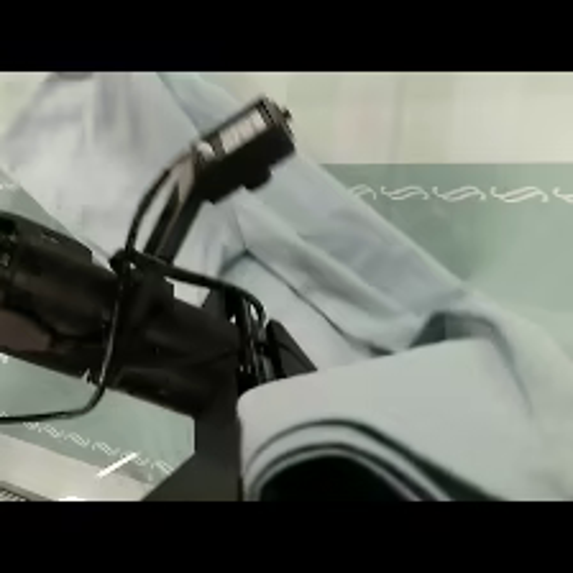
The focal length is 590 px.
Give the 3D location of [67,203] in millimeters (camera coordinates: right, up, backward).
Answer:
(-159, 101, -515)

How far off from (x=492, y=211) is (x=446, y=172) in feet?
0.123

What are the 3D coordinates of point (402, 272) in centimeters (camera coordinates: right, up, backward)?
(10.3, 3.1, -39.2)

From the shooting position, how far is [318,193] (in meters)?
0.410

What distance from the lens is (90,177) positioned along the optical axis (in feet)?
1.652

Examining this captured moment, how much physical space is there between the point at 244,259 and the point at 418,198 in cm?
13.3

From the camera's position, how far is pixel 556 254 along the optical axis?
352mm

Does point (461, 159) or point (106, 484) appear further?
point (106, 484)

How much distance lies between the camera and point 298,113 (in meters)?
0.420

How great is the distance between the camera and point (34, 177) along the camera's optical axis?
1.741 ft

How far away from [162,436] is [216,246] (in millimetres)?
188

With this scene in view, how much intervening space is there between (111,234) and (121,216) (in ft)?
0.059

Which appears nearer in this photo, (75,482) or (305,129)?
(305,129)

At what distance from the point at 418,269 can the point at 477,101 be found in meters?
0.108

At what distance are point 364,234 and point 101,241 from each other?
0.753 ft

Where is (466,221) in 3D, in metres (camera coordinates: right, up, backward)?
(0.138, 0.062, -0.372)

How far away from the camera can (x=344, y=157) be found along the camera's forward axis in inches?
15.82

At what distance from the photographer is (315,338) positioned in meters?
0.420

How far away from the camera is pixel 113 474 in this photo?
55.8 centimetres

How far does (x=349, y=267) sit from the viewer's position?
40.8cm
